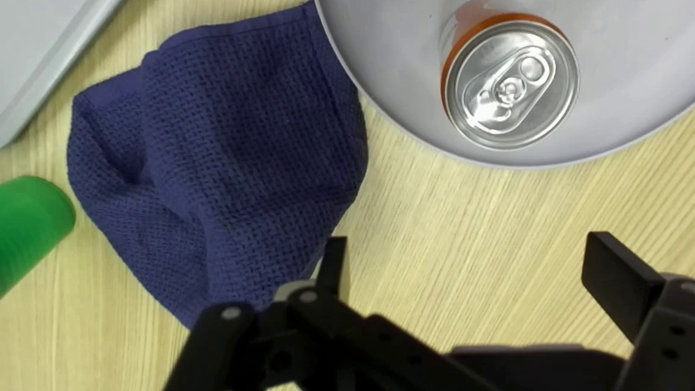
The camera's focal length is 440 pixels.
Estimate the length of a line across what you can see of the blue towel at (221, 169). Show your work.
Real span: about 20.3 cm
Opposite edges: (100, 229), (358, 103)
Span in the image = sqrt((358 - 100)^2 + (229 - 103)^2) = 287 px
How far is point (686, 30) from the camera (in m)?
0.257
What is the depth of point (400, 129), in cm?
28.4
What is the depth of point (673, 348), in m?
0.083
